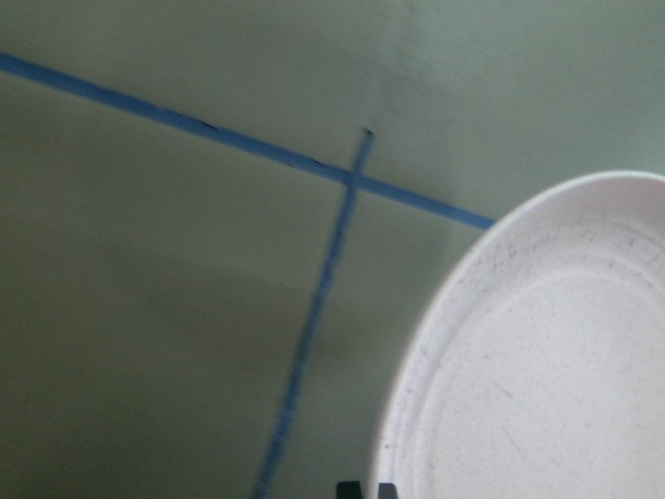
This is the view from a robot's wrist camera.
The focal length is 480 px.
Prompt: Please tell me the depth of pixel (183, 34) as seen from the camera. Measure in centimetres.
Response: 29.5

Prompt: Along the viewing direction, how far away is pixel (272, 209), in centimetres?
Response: 31.8

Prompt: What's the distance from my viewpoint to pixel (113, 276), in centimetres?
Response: 28.7

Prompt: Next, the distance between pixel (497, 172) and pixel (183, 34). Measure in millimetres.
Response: 244

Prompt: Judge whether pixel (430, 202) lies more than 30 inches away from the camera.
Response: no

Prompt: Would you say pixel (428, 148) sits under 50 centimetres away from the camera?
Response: yes

